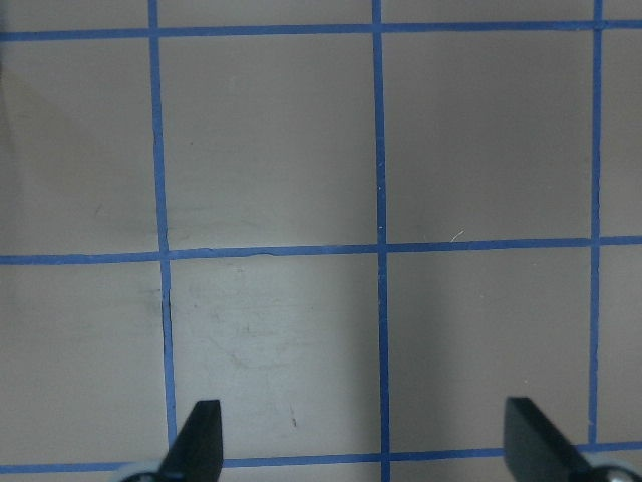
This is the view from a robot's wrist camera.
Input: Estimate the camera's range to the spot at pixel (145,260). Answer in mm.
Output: 513 mm.
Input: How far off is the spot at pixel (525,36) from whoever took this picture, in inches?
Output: 20.0 in.
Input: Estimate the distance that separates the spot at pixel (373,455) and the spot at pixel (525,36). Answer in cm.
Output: 49.9 cm.
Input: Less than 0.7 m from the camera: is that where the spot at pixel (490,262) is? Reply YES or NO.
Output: YES.
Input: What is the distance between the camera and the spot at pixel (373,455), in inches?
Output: 20.9 in.
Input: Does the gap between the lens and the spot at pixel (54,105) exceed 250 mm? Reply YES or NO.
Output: YES.
